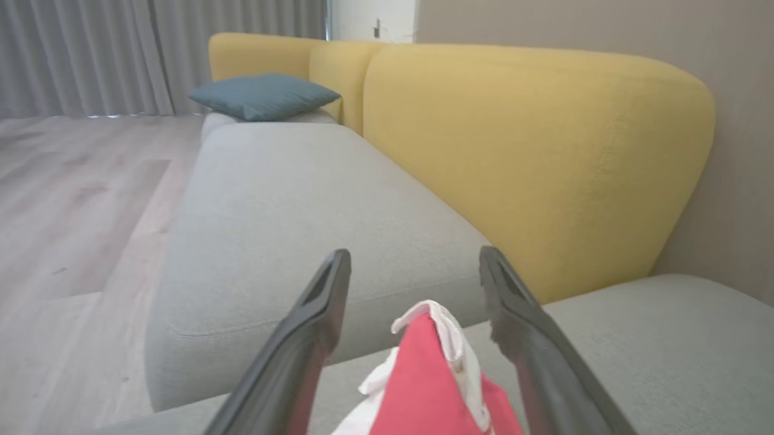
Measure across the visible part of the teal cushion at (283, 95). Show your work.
Physical span ≈ 54.5 cm
Opposite edges: (204, 104), (331, 90)
Span in pixels = sqrt((331 - 204)^2 + (104 - 90)^2) = 128 px
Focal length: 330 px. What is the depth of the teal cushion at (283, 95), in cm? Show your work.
Depth = focal length * physical span / span in pixels = 330 * 54.5 / 128 = 140.5 cm
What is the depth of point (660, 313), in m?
0.431
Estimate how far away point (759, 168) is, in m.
0.532
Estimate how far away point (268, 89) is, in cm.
137.7
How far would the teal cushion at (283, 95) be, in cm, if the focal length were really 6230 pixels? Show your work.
Depth = focal length * physical span / span in pixels = 6230 * 54.5 / 128 = 2652.6 cm
